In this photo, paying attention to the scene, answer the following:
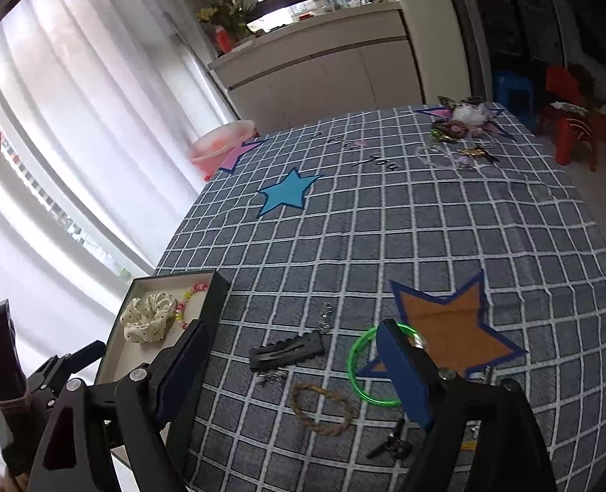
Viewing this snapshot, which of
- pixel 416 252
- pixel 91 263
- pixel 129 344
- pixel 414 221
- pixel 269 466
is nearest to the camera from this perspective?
pixel 269 466

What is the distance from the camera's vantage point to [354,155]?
429 millimetres

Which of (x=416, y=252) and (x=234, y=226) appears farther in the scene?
(x=234, y=226)

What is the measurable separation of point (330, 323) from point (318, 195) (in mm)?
209

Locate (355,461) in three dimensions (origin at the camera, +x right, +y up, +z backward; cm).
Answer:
(4.7, -17.9, -14.9)

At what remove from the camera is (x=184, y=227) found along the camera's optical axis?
48.4 centimetres

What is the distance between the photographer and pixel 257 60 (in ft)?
3.792

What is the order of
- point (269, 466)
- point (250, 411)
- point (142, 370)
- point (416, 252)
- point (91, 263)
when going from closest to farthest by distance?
1. point (142, 370)
2. point (269, 466)
3. point (250, 411)
4. point (416, 252)
5. point (91, 263)

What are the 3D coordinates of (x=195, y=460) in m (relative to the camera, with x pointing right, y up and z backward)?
(-0.115, -0.234, -0.180)

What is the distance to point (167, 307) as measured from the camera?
322 mm

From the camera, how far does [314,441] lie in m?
0.172

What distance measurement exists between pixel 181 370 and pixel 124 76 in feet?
3.777

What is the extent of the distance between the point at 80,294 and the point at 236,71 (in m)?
1.424

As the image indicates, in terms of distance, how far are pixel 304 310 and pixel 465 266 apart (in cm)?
18.5

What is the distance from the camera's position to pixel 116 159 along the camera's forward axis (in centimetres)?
68.6

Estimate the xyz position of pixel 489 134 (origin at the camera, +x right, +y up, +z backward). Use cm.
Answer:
(35.9, 21.7, -34.5)

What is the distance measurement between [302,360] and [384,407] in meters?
0.093

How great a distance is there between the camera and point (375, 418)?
170mm

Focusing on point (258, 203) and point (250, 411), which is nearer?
point (250, 411)

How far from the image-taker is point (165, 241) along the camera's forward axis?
944mm

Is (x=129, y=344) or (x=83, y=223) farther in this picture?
(x=83, y=223)

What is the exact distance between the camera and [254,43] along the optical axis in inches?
41.95

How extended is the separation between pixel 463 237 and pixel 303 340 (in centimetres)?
21.3
